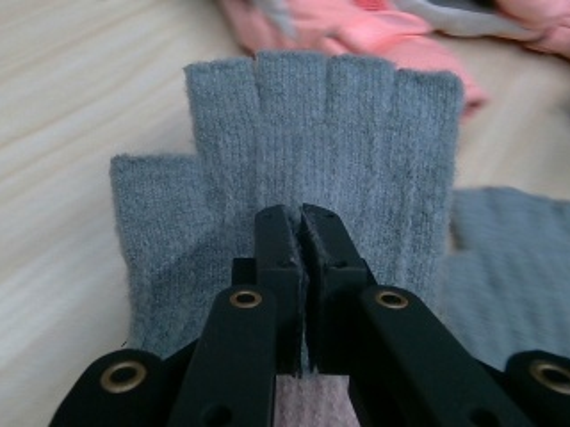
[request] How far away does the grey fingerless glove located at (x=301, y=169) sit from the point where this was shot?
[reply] Approximately 120 millimeters.
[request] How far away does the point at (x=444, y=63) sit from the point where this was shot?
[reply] Approximately 196 millimeters.
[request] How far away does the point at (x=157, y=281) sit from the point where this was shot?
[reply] Approximately 114 millimeters.
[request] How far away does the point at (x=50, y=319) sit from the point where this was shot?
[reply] Approximately 143 millimeters.
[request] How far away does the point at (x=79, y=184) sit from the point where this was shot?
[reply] Approximately 168 millimeters.
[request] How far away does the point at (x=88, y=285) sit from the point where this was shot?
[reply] Approximately 151 millimeters.
